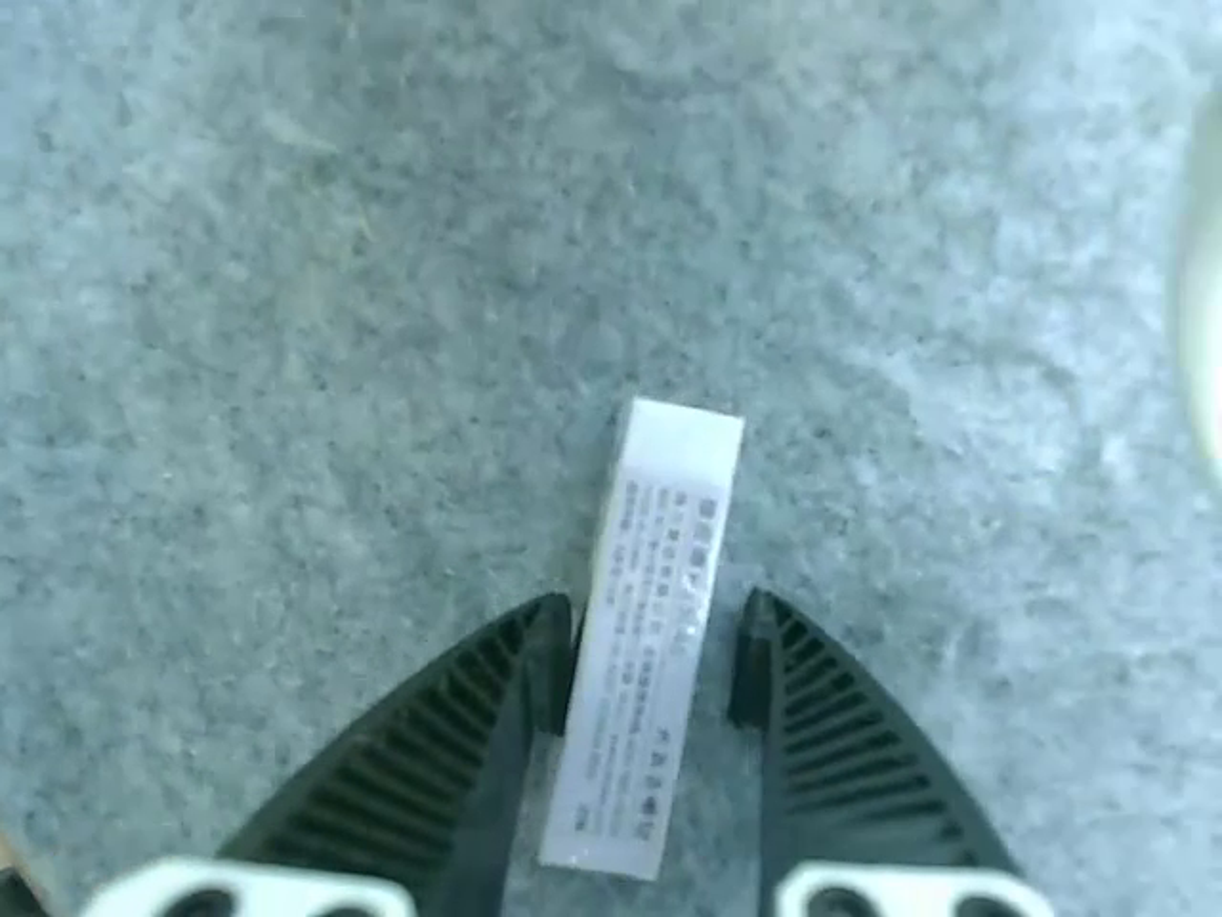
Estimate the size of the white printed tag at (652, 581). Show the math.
True span: about 6.5 cm
Edge pixels: (598, 872), (685, 407)
Apparent span = sqrt((685 - 598)^2 + (872 - 407)^2) = 473 px
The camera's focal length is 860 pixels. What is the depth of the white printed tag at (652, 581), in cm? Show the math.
Depth = focal length * true span / apparent span = 860 * 6.5 / 473 = 11.8 cm
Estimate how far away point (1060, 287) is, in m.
0.12
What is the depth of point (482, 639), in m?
0.11
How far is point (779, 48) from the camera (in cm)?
13.0
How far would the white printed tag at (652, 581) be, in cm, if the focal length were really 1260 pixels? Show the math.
Depth = focal length * true span / apparent span = 1260 * 6.5 / 473 = 17.3 cm
